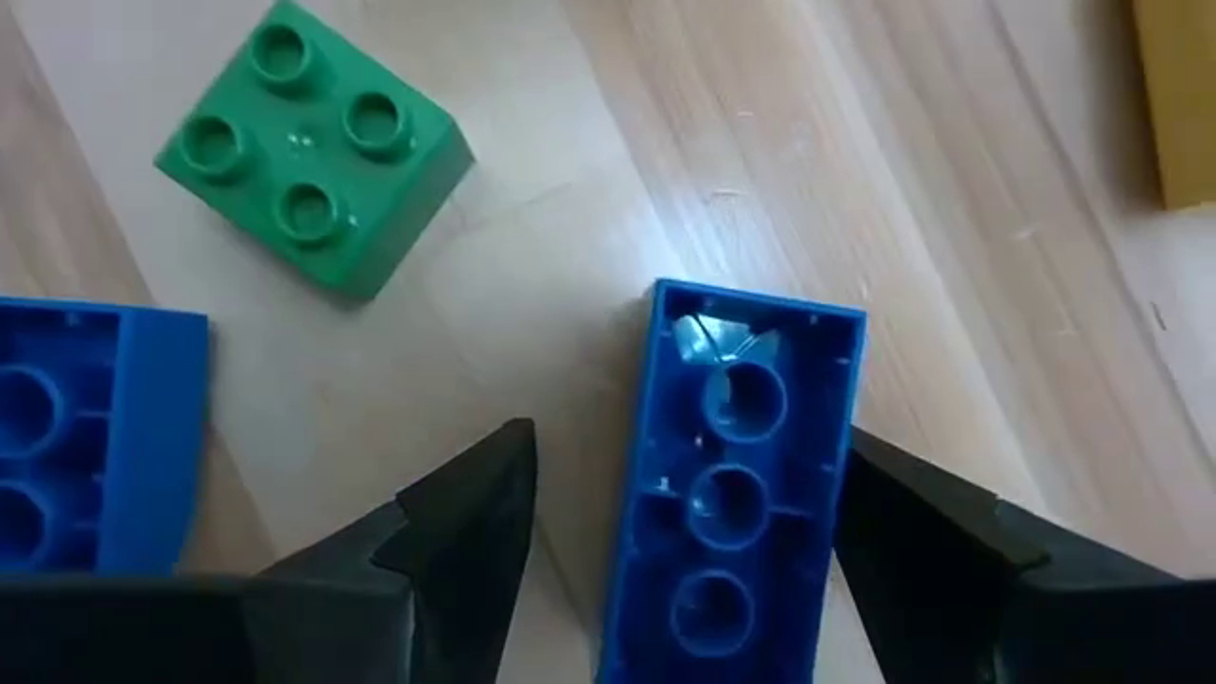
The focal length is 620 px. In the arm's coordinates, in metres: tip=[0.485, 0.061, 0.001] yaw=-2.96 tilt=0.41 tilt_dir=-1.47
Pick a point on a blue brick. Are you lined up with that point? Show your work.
Blue brick: at (732, 475)
Where the gripper would land: (676, 449)
Error right in the picture ≈ 0.004 m
Error up in the picture ≈ -0.001 m
Picture right, in the arm's axes = (cos(yaw), sin(yaw)) = (cos(-2.96), sin(-2.96)) = (-0.984, -0.181)
Picture up, in the arm's axes = (-sin(yaw), cos(yaw)) = (0.181, -0.984)
Move = error right * picture right + error up * picture up = 0.004 * (-0.984, -0.181) + (-0.001) * (0.181, -0.984) = (-0.004, 0.000) m
Goal = tip + move = (0.485, 0.061) + (-0.004, 0.000) = (0.481, 0.061) m
Length of the move = sqrt((-0.004)^2 + 0.000^2) = 0.004 m
Lined up (within 0.02 m)? 0.004 < 0.02, so yes
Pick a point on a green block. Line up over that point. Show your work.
Green block: at (314, 149)
Where the gripper would land: (676, 449)
Error right in the picture ≈ -0.054 m
Error up in the picture ≈ 0.044 m
Picture right, in the arm's axes = (cos(yaw), sin(yaw)) = (cos(-2.96), sin(-2.96)) = (-0.984, -0.181)
Picture up, in the arm's axes = (-sin(yaw), cos(yaw)) = (0.181, -0.984)
Move = error right * picture right + error up * picture up = -0.054 * (-0.984, -0.181) + 0.044 * (0.181, -0.984) = (0.061, -0.034) m
Goal = tip + move = (0.485, 0.061) + (0.061, -0.034) = (0.546, 0.027) m
Length of the move = sqrt(0.061^2 + (-0.034)^2) = 0.070 m
Already lined up (within 0.02 m)? 0.070 >= 0.02, so no
